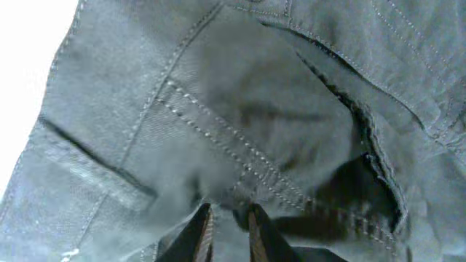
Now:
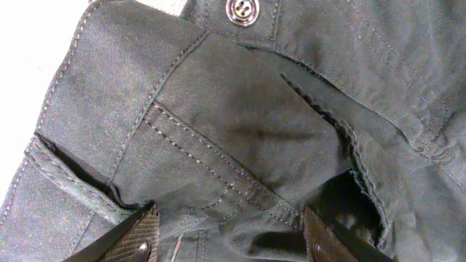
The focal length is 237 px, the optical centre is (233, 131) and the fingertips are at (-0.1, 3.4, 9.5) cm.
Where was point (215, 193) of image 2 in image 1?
[233, 175]
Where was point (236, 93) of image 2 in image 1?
[250, 70]
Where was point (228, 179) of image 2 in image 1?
[245, 160]
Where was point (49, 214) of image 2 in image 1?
[56, 200]
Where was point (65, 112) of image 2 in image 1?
[69, 91]
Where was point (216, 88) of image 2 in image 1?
[230, 65]
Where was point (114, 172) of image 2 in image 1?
[125, 155]
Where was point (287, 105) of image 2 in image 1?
[302, 84]
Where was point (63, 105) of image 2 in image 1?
[67, 83]
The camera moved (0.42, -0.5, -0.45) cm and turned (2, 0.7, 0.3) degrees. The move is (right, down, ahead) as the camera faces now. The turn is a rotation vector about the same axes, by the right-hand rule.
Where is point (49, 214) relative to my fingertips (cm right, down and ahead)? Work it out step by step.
Same point in image 1: (56, 200)
Lens distortion: small
Without the rotation = (56, 200) rotated by (-2, -0.7, -0.3) degrees = (50, 211)
Parallax in y = 211 - 214 = -3 px, too small to triangulate
Estimated depth ≈ 9.5 cm
Right of the camera = (x - centre x) · depth / focal length = (49 - 233) · 9.5 / 237 = -7.4 cm
Down from the camera = (y - centre y) · depth / focal length = (214 - 131) · 9.5 / 237 = 3.3 cm
From the fingertips = (right, down, depth) - fingertips = (-7.4, 3.3, 9.5) - (-0.1, 3.4, 9.5) = (-7.3, -0.1, 0.0) cm
If I closed now, would that point be between the fingertips? no
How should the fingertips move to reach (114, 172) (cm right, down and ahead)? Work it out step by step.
Same point in image 1: (125, 155)
Lens distortion: small
Without the rotation = (125, 155) rotated by (-2, -0.7, -0.3) degrees = (121, 164)
Parallax in y = 164 - 172 = -8 px, too small to triangulate
Estimated depth ≈ 8.6 cm
Right of the camera = (x - centre x) · depth / focal length = (114 - 233) · 8.6 / 237 = -4.3 cm
Down from the camera = (y - centre y) · depth / focal length = (172 - 131) · 8.6 / 237 = 1.5 cm
From the fingertips = (right, down, depth) - fingertips = (-4.3, 1.5, 8.6) - (-0.1, 3.4, 9.5) = (-4.2, -1.9, -0.9) cm
If I closed now, would that point be between the fingertips? no
